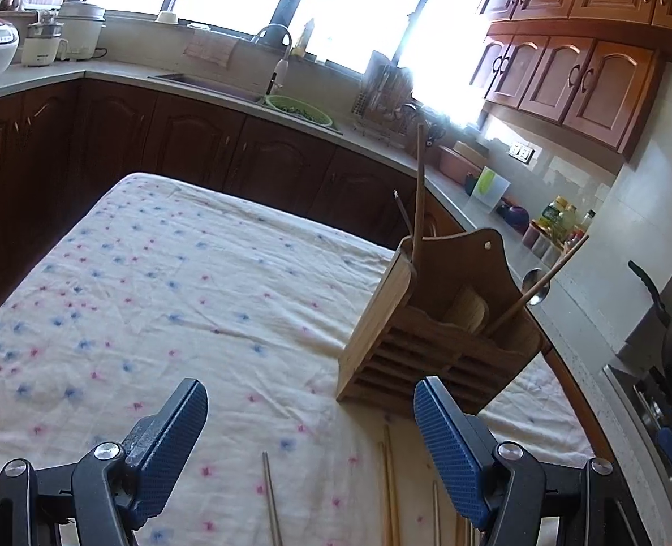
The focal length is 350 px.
Distance of point x=552, y=309 from camera < 140 centimetres? Answer: yes
Estimate the distance that separates point x=475, y=243 and the floral cloth at x=143, y=304. Give it in cm. Answer: 30.5
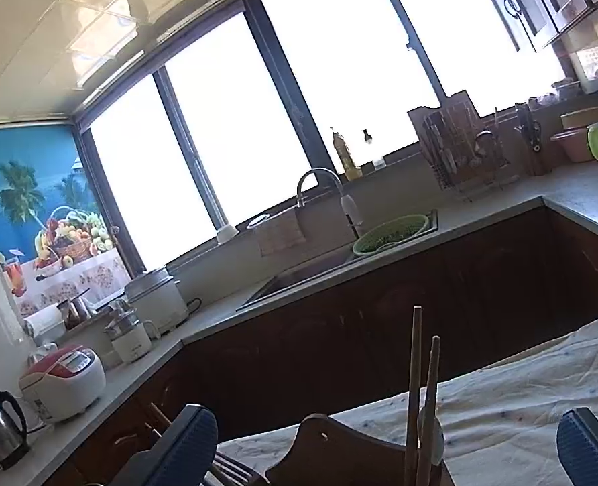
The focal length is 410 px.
Distance of point x=578, y=181 from camera < 200 centimetres? Answer: yes
Estimate the distance that separates the fork at x=235, y=473 and point x=578, y=181. Give it in cm. Answer: 122.5
